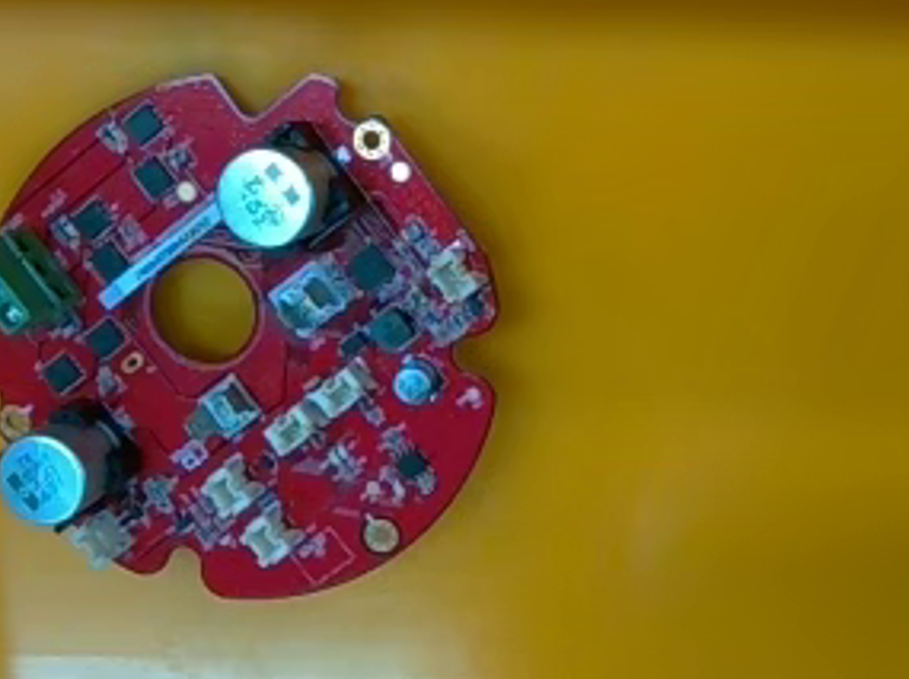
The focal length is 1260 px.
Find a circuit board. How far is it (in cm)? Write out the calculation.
Pixel: (346, 412)
Endpoints: (228, 94), (228, 594)
Size in the image = 594 - 94 = 500 px
True size ≈ 8.8 cm
Distance from the camera = focal length * true size / size in the image = 1260 * 8.8 / 500 = 22.2 cm
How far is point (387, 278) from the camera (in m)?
0.211
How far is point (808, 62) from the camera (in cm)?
21.1
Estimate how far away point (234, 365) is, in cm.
21.5
